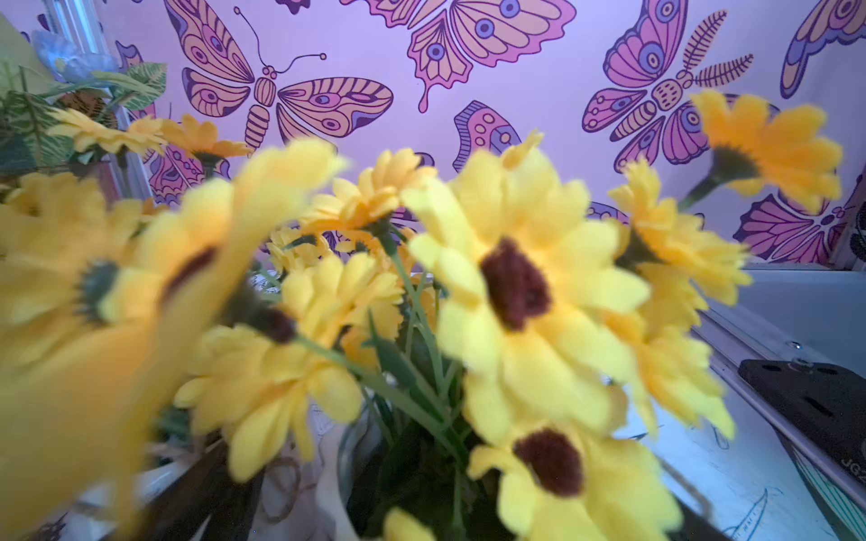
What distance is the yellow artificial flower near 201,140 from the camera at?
5.5 inches.
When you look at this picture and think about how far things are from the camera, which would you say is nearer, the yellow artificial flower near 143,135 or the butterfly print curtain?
The yellow artificial flower.
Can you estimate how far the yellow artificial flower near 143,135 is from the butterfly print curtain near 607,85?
17.5 inches.
